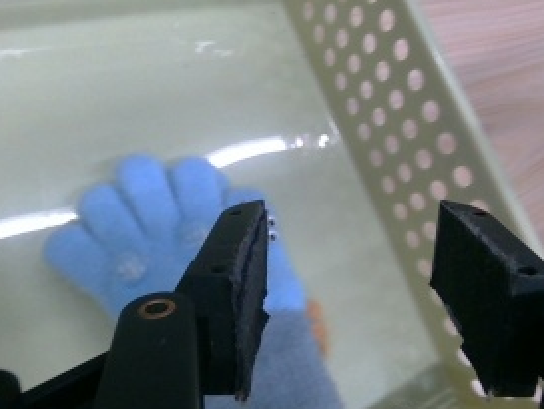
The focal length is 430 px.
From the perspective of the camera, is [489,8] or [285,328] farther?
[489,8]

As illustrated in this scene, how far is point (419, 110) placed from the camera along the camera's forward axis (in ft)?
0.593

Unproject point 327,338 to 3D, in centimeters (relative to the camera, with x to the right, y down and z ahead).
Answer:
(2.7, 6.4, 20.5)

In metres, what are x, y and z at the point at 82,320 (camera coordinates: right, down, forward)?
(-0.077, 0.047, 0.184)

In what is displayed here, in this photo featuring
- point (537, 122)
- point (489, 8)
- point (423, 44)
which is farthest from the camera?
point (489, 8)

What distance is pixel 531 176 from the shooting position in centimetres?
26.9

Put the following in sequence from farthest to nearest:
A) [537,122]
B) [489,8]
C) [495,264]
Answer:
[489,8] > [537,122] > [495,264]

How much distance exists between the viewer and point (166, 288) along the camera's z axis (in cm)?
17.0

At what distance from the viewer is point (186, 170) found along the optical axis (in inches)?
7.87

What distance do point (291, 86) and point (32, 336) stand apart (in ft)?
0.557

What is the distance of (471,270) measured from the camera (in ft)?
0.266

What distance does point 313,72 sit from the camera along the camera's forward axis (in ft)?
0.805

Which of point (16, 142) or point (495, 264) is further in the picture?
point (16, 142)

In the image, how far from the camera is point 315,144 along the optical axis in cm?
23.5

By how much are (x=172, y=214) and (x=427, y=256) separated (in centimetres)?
11.8

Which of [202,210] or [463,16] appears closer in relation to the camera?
[202,210]

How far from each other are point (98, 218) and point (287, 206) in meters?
0.087

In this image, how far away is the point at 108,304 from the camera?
0.555ft

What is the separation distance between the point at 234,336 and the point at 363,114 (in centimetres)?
16.6

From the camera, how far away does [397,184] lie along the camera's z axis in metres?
0.206

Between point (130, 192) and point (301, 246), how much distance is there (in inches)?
3.27

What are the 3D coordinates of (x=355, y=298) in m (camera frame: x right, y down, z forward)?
(0.042, 0.047, 0.214)

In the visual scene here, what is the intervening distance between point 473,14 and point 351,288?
22.7 centimetres
